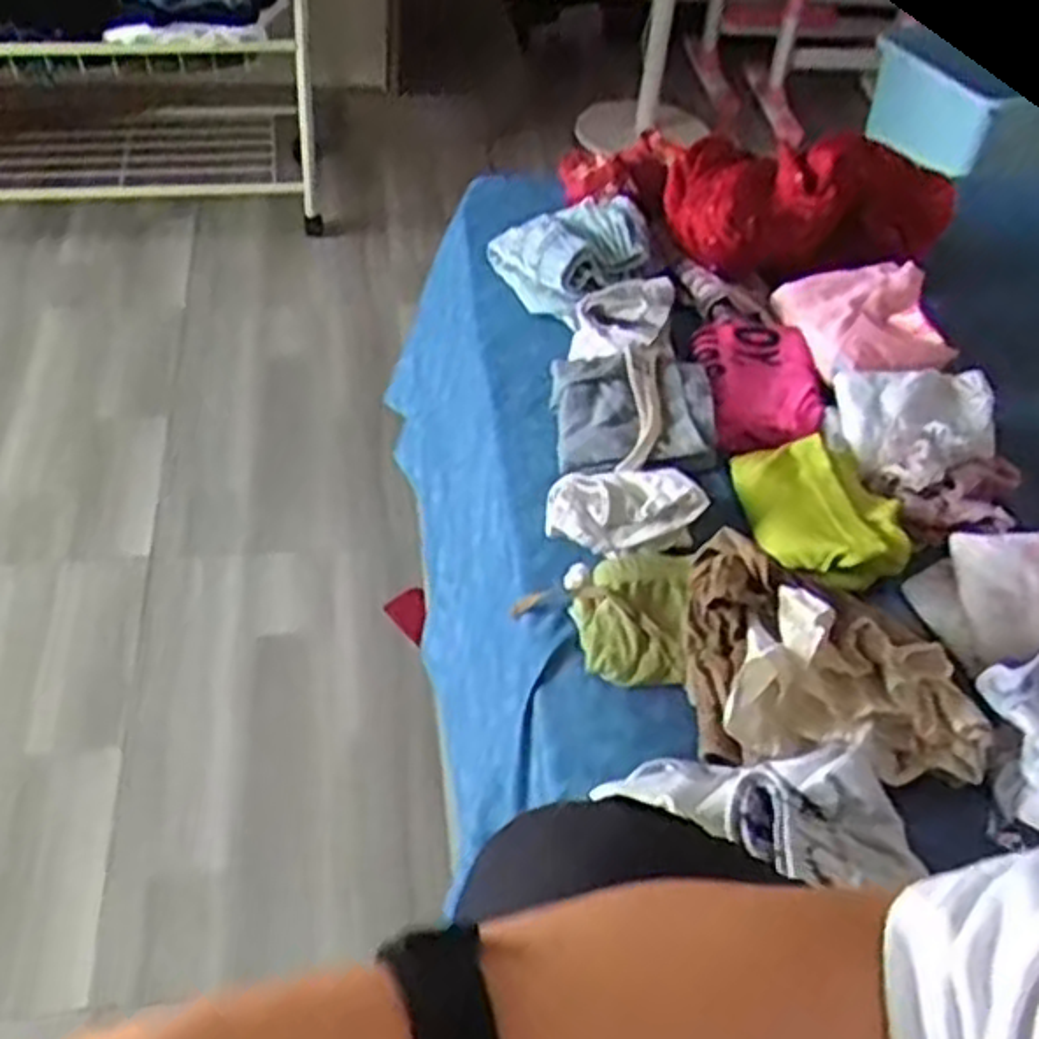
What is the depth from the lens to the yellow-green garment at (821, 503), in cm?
86.6
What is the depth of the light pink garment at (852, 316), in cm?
101.9
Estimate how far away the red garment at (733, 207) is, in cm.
111.2
